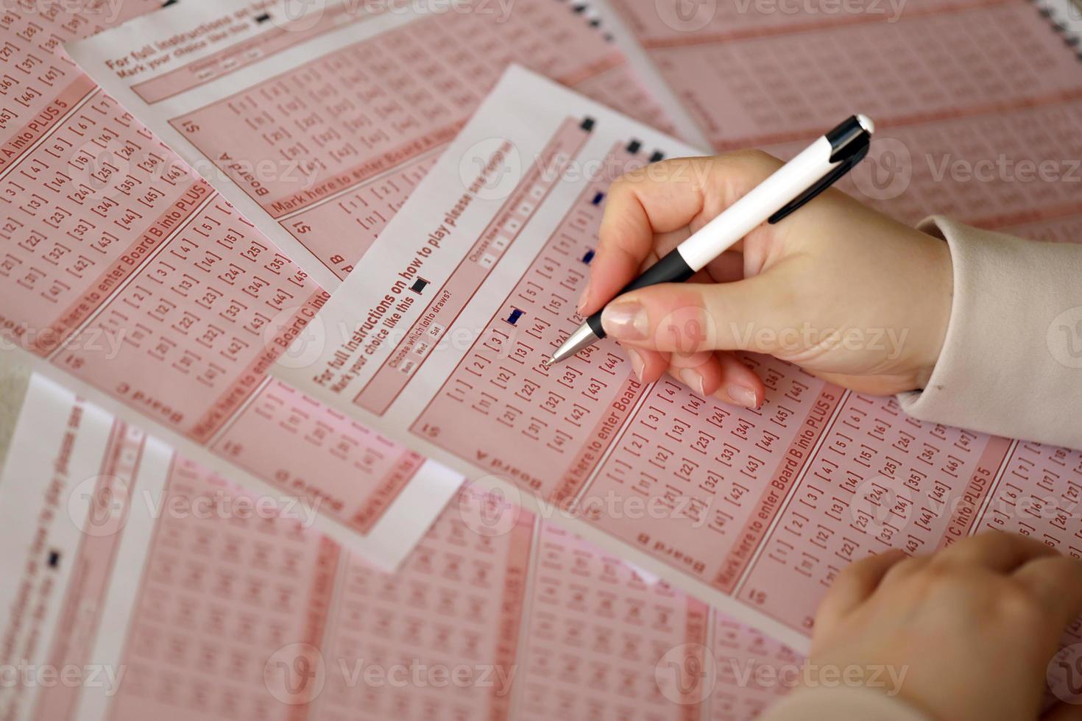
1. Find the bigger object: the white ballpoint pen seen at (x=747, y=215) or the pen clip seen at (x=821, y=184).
It's the white ballpoint pen.
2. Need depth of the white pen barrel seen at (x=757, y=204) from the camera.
It's about 15.2 in away.
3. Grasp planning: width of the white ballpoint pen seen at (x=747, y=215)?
My estimate is 0.4 in.
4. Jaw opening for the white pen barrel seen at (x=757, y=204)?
0.4 in, roughly.
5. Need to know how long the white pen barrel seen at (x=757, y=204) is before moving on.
I'd put the white pen barrel seen at (x=757, y=204) at 2.3 in.
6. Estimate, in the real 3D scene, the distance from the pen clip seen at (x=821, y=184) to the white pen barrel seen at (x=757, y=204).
Just about 0.9 in.
